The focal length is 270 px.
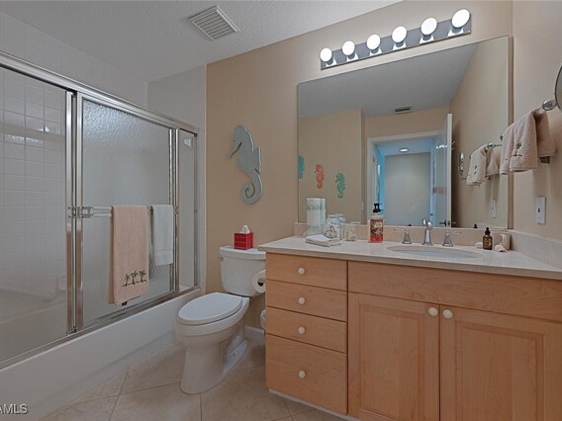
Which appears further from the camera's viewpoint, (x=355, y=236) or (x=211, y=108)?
(x=211, y=108)

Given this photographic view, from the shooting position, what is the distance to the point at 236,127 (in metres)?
2.23

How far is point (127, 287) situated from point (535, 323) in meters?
2.02

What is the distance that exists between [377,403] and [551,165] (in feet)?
4.05

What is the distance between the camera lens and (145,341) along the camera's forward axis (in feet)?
6.20

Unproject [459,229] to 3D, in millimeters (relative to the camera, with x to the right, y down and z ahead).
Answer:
(996, 108, 1544)

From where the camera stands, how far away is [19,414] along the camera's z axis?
126cm

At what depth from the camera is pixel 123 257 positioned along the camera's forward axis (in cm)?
170

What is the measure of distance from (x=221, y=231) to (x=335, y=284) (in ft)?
4.24

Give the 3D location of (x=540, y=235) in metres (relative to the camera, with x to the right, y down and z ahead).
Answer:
(1.09, 0.11, 1.17)

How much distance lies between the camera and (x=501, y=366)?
3.37ft

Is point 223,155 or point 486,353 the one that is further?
point 223,155

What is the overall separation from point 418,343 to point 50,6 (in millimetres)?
2763

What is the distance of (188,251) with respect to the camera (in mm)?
2358

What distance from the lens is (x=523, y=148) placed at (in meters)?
1.09

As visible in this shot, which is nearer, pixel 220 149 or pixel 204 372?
pixel 204 372

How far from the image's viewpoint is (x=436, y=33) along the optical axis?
1.59 meters

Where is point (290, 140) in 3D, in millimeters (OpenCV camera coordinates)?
(68, -523, 2045)

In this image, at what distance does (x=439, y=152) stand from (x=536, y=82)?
0.50 m

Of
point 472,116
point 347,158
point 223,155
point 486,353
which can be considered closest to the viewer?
point 486,353

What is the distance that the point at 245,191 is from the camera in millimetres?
2210

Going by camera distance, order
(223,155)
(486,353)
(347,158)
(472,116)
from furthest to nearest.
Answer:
(223,155) → (347,158) → (472,116) → (486,353)

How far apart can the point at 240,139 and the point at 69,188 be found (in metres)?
1.20
